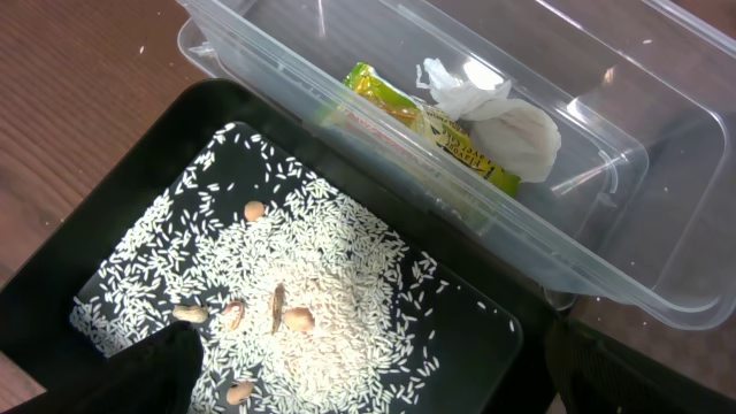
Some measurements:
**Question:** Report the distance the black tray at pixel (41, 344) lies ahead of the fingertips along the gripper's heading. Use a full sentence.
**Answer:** Looking down the gripper's axis, the fingertips are behind the black tray at pixel (41, 344) by 3.2 inches.

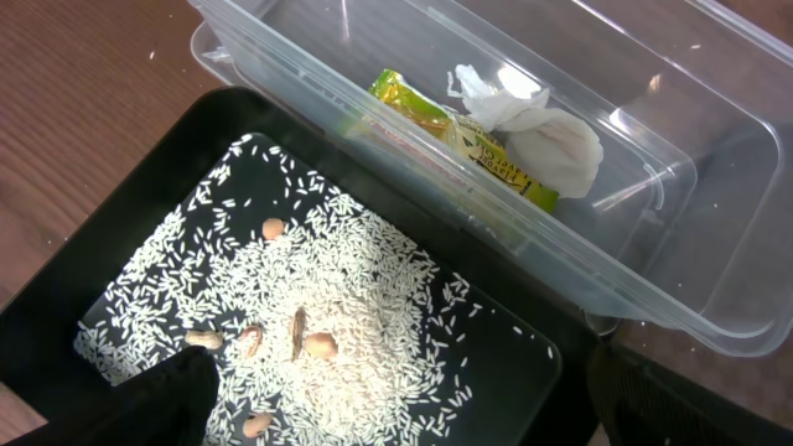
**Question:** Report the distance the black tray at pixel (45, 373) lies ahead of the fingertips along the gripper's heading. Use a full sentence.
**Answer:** Looking down the gripper's axis, the fingertips are behind the black tray at pixel (45, 373) by 3.2 inches.

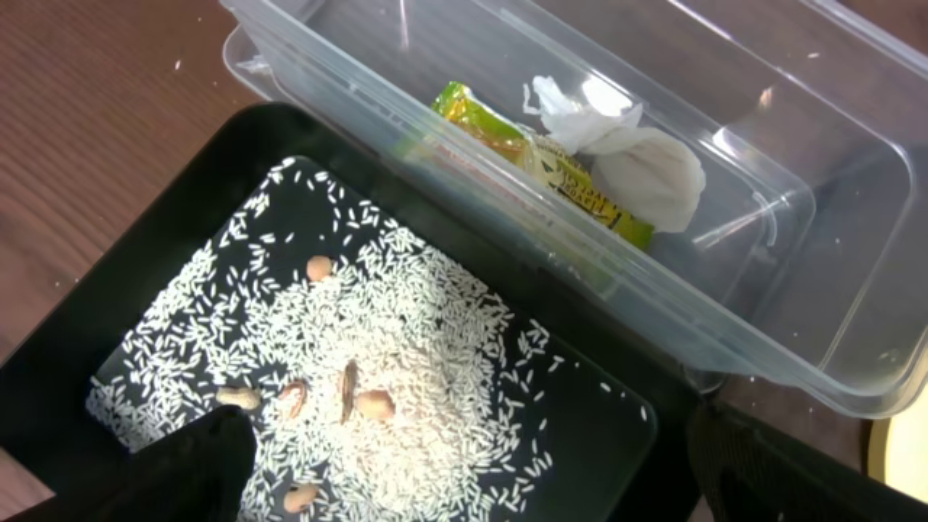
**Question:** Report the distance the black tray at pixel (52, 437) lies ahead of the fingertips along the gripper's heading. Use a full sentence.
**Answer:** Looking down the gripper's axis, the fingertips are behind the black tray at pixel (52, 437) by 3.2 inches.

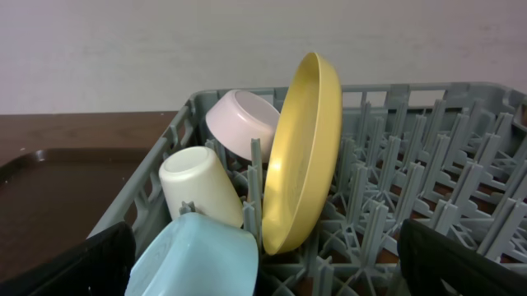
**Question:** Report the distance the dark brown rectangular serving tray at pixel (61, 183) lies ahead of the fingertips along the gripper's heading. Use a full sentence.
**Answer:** Looking down the gripper's axis, the fingertips are behind the dark brown rectangular serving tray at pixel (61, 183) by 10.6 inches.

